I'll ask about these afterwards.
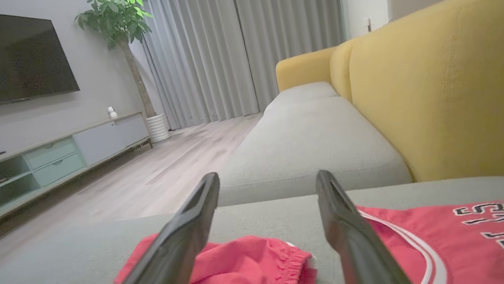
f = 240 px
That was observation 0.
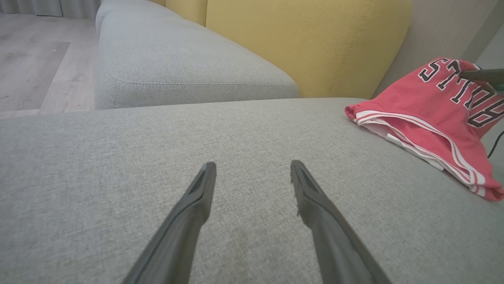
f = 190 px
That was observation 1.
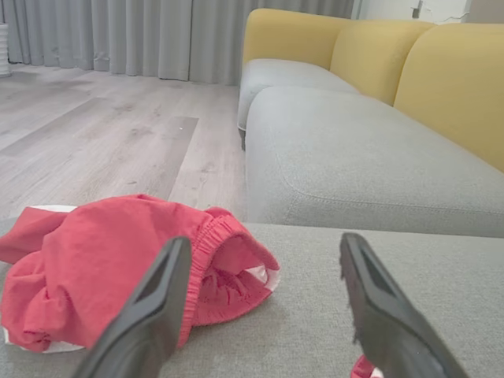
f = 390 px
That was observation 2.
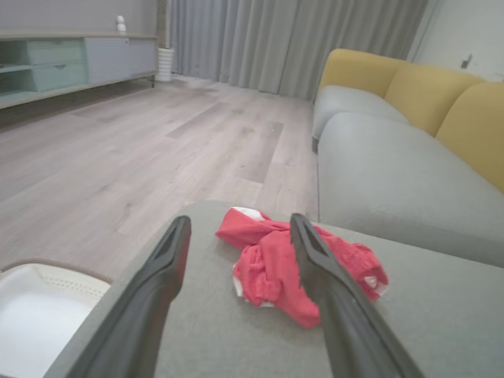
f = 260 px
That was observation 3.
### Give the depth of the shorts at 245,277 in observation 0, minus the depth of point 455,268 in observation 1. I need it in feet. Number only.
0.4

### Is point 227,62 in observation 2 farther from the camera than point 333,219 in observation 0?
yes

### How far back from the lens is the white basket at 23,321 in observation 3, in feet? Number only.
1.6

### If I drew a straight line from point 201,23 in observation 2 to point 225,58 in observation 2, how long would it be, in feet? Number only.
1.2

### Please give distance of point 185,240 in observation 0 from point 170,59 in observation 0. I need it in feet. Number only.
13.9

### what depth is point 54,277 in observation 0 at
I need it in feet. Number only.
1.3

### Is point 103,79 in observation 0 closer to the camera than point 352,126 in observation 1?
no

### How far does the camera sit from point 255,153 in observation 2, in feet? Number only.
3.4

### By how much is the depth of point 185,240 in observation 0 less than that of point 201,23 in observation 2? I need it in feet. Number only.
11.3

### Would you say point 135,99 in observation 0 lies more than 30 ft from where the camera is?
no

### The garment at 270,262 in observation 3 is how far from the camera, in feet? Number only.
1.0

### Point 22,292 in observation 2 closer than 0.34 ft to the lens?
no

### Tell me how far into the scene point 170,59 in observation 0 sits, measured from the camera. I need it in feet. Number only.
12.8

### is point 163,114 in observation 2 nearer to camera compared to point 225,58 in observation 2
yes

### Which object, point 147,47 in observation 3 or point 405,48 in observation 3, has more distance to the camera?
point 405,48 in observation 3

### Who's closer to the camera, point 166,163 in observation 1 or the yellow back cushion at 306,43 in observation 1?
point 166,163 in observation 1

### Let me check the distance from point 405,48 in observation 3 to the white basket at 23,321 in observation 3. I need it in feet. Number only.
13.3

